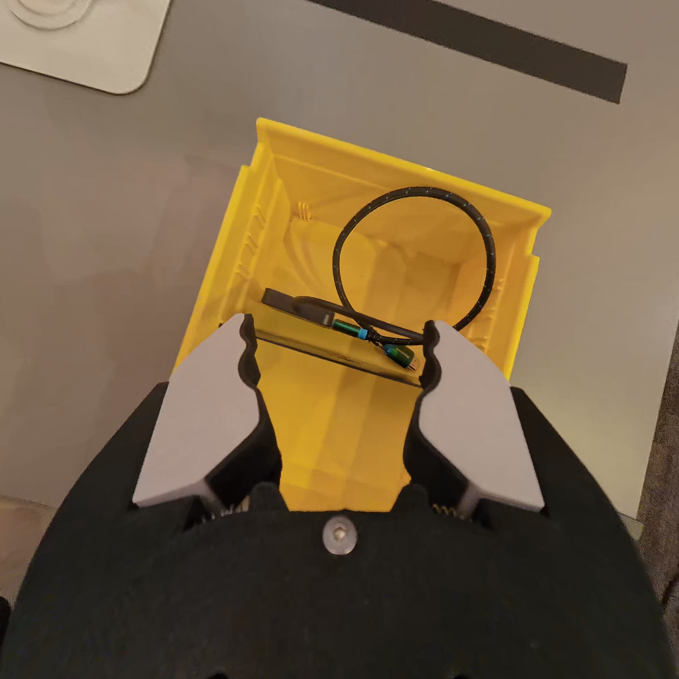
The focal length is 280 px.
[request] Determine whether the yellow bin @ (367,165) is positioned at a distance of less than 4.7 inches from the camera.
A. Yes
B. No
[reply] B
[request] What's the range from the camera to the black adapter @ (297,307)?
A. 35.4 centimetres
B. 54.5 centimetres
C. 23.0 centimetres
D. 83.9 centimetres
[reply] C
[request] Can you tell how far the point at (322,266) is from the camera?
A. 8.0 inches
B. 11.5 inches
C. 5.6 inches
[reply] B
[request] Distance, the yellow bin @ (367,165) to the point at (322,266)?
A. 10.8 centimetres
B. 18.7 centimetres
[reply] A
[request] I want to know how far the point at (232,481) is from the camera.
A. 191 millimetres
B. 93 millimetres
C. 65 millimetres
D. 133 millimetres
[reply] C
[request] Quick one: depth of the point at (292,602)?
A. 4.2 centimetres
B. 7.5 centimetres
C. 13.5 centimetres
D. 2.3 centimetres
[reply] A
